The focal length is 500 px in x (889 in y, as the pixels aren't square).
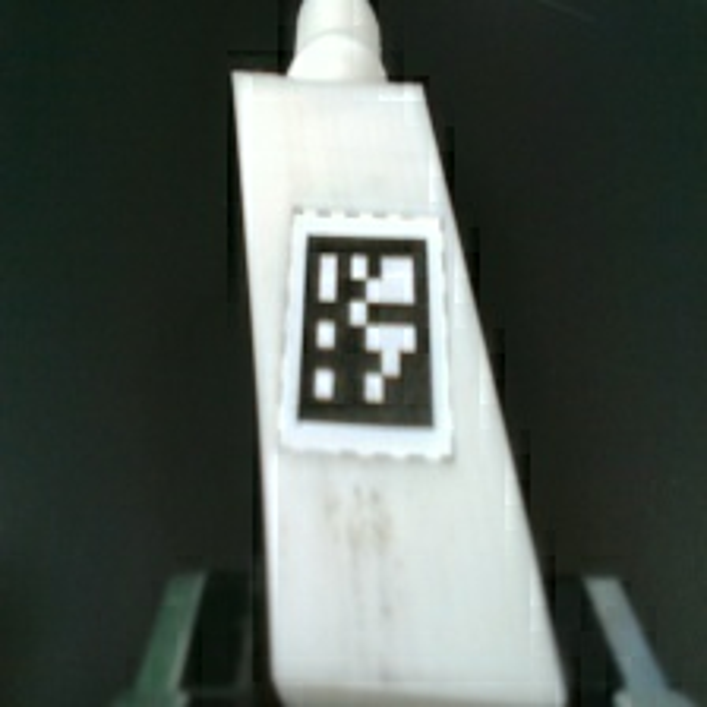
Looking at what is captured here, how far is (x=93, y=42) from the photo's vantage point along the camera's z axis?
0.491ft

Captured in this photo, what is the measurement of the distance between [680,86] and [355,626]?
0.466 ft

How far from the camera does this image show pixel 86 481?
106mm

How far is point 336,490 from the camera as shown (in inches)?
2.62

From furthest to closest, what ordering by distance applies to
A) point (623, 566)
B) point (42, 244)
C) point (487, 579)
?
point (42, 244) → point (623, 566) → point (487, 579)

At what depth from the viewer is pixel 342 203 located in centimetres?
8.4

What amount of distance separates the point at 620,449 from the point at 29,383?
132 mm

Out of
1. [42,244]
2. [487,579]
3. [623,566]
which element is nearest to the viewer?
[487,579]

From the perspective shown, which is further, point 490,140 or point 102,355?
point 490,140

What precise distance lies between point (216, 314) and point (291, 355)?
5.2 cm

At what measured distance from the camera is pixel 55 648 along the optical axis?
0.313ft

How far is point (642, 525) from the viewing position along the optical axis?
10.4 cm

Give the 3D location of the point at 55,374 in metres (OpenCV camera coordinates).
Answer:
(-0.069, 0.003, 0.114)

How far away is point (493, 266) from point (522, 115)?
3.3cm

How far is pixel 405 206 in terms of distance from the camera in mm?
84

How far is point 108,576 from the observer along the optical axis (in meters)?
0.100

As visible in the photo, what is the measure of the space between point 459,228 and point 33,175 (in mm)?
113

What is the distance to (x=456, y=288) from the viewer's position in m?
0.078

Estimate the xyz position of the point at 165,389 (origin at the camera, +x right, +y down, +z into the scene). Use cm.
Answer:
(-4.4, 0.5, 11.3)

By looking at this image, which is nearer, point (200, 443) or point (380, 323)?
point (380, 323)

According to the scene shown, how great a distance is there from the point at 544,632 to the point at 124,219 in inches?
4.46

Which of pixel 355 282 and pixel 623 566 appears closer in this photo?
pixel 355 282

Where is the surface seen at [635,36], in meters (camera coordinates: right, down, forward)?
(0.085, -0.054, 0.153)
